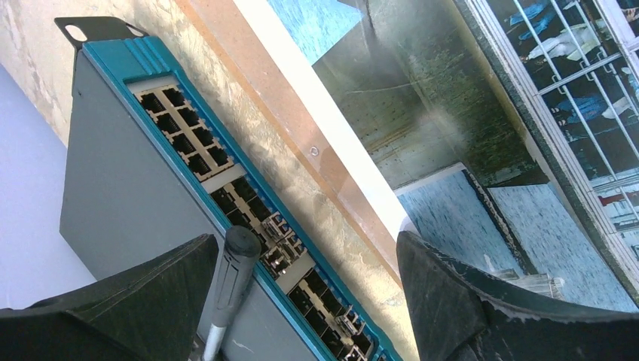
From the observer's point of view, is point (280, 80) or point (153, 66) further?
point (153, 66)

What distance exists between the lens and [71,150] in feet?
0.752

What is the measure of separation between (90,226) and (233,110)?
203mm

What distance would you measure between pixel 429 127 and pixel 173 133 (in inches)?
5.23

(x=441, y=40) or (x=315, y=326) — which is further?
(x=315, y=326)

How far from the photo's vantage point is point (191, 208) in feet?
0.553

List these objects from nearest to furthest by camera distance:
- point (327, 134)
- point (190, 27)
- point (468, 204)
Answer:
point (468, 204) < point (327, 134) < point (190, 27)

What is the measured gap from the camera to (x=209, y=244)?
135mm

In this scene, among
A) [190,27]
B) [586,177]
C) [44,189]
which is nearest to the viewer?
[586,177]

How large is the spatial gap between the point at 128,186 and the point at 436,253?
18.6 centimetres

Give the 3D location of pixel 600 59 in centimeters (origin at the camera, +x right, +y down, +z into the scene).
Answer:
(7.5, -3.3, 8.6)

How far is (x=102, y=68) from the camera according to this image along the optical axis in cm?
16.2

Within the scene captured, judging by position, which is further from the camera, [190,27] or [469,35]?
[190,27]

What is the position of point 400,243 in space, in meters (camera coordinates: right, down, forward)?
(0.033, 0.026, 0.142)

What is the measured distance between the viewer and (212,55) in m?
0.173

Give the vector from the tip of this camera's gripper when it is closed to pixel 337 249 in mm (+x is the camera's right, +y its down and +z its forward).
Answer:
(15, 12, 36)

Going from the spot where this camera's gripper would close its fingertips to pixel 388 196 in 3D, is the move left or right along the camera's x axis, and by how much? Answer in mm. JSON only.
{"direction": "right", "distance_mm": 36}

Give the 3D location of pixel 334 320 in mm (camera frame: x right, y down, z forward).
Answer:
(6, 76, 180)

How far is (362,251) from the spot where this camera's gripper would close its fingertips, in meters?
0.040

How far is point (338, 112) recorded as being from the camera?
0.466ft

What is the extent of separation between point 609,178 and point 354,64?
0.302ft

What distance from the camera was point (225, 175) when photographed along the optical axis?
18.1 centimetres

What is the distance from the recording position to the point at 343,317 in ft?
0.597

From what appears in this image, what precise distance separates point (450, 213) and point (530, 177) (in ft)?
0.104

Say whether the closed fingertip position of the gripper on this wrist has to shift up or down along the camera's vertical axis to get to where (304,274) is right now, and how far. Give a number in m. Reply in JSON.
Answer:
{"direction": "down", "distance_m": 0.027}

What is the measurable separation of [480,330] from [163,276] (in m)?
0.086

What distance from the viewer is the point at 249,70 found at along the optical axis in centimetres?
16.3
